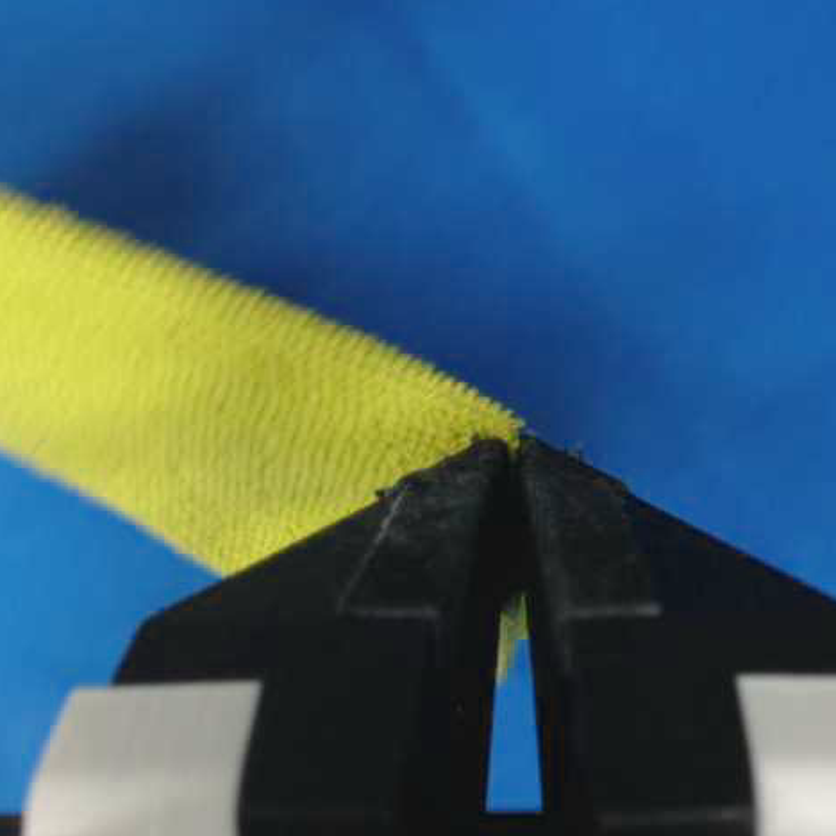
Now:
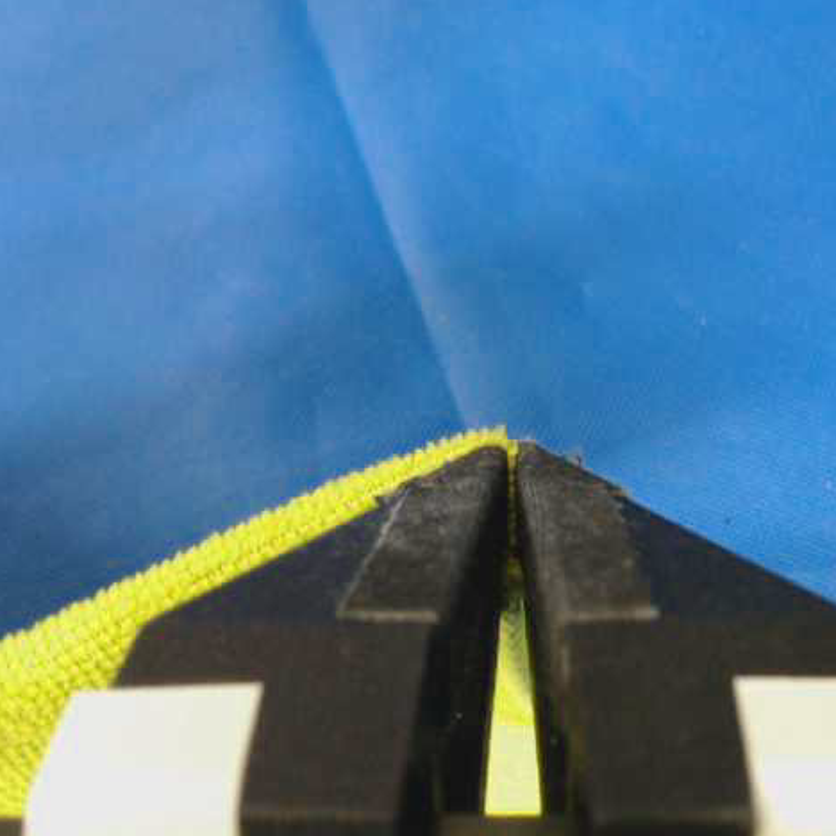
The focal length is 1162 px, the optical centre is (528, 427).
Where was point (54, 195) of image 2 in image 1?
out of view
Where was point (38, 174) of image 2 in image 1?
out of view
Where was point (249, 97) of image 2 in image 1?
out of view
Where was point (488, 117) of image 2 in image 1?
out of view
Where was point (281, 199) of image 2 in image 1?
out of view
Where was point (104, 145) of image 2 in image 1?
out of view
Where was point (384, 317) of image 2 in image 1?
out of view
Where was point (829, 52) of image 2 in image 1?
out of view
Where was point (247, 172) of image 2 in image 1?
out of view
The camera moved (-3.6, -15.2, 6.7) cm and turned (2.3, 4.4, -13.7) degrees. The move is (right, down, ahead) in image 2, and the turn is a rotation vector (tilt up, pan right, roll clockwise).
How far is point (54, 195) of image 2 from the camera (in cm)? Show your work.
In image 1: out of view, so can't triangulate
Depth by eye: about 28.2 cm
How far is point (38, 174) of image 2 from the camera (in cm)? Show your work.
In image 1: out of view, so can't triangulate
Depth by eye: about 28.3 cm
